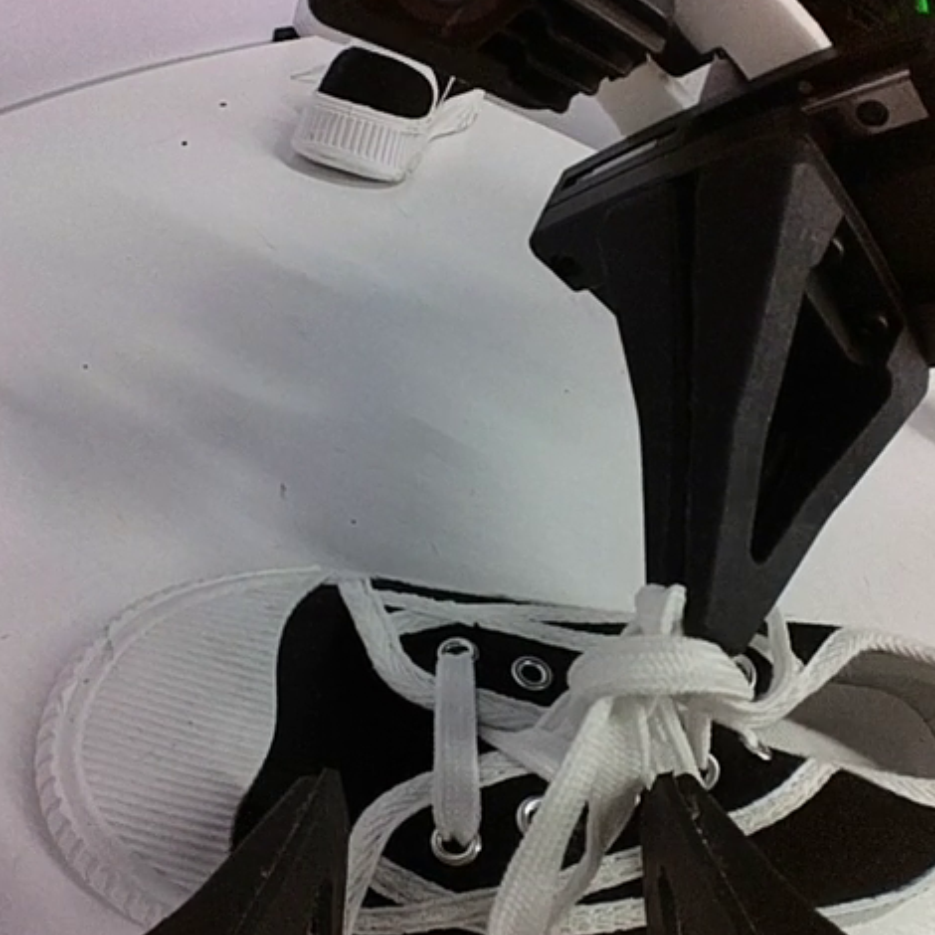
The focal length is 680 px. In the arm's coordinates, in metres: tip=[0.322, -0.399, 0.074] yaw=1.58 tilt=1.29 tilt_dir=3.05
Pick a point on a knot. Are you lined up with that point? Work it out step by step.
Knot: at (713, 679)
Spot straight below the gripper: (506, 801)
Offset right in the image ≈ 0.024 m
Offset up in the image ≈ 0.012 m
Image right, in the arm's axes = (cos(yaw), sin(yaw)) = (cos(1.58), sin(1.58)) = (-0.009, 1.000)
Image up, in the arm's axes = (-sin(yaw), cos(yaw)) = (-1.000, -0.009)
Move = offset right × image right + offset up × image up = 0.024 × (-0.009, 1.000) + 0.012 × (-1.000, -0.009) = (-0.012, 0.024) m
Goal = tip + move = (0.322, -0.399) + (-0.012, 0.024) = (0.310, -0.375) m
Distance to move = √((-0.012)² + 0.024²) = 0.027 m
Lined up (within 0.02 m)? 0.027 ≥ 0.02, so no
